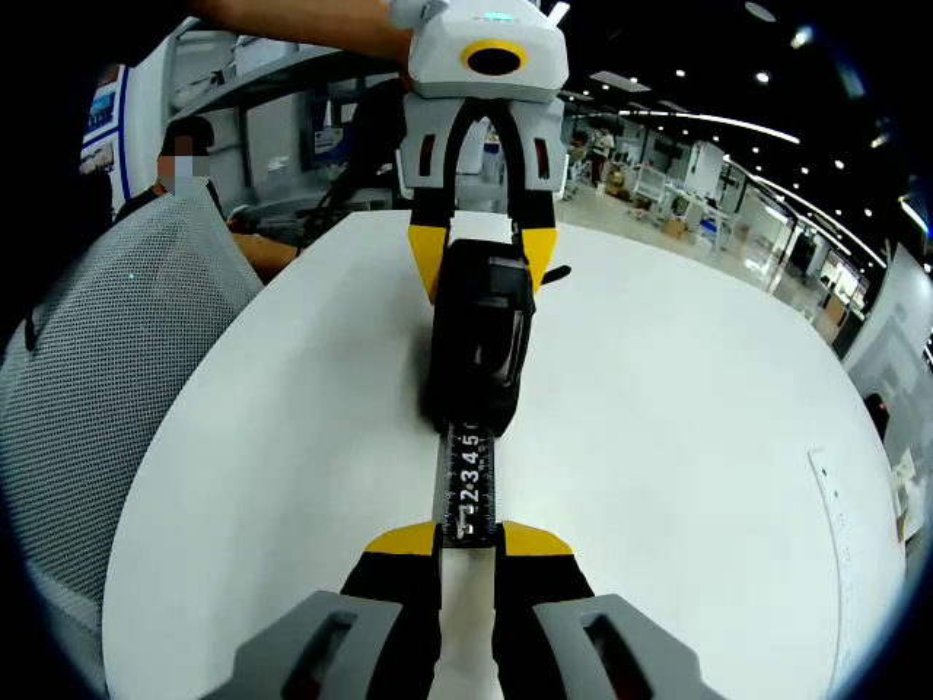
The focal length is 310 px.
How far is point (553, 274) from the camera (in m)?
0.307
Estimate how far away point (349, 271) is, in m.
0.294
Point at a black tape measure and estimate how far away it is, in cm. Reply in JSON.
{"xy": [468, 524], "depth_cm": 12.1}
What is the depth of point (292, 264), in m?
0.310
